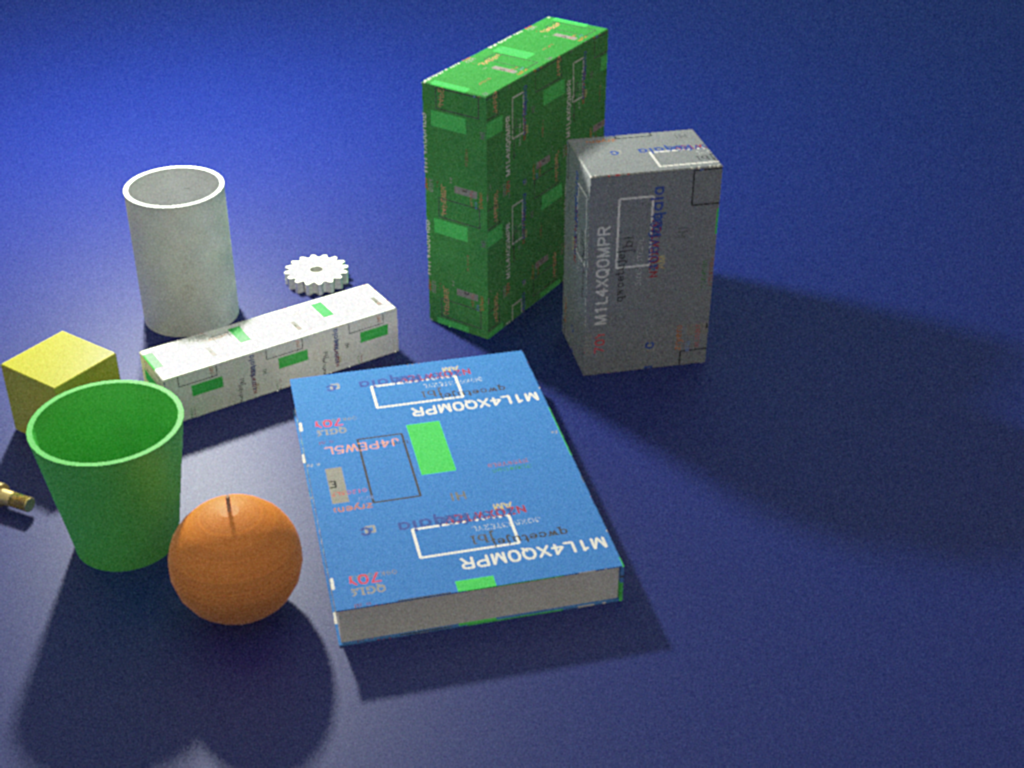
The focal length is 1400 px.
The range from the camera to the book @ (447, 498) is 86 cm.
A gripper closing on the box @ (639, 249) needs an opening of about 11 cm.
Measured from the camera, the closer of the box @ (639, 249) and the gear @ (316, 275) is the box.
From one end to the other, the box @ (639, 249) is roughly 17 cm.
